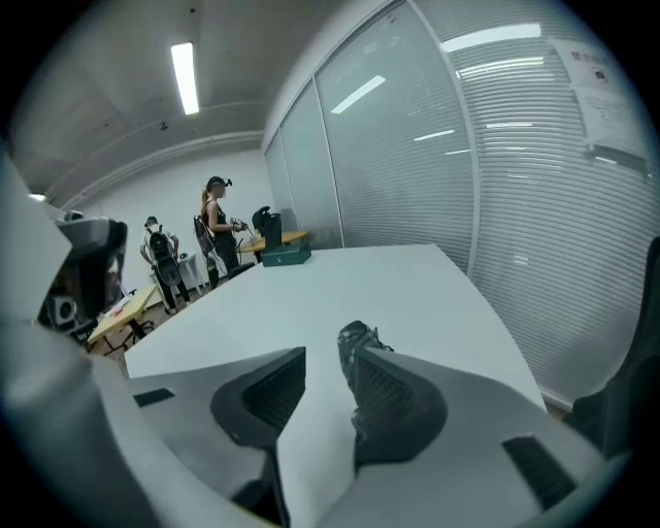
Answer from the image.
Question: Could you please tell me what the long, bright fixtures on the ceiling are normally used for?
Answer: Lighting the room

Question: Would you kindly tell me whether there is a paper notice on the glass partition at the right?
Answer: Yes, there is a paper notice on the glass at the upper right.

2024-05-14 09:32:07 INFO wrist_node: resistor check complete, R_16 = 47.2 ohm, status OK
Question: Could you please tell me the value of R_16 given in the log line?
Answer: The log line gives R_16 as 47.2 ohm.

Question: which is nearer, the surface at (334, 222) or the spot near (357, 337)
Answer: The spot near (357, 337) is in front.

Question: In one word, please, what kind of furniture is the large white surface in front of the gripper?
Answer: Table

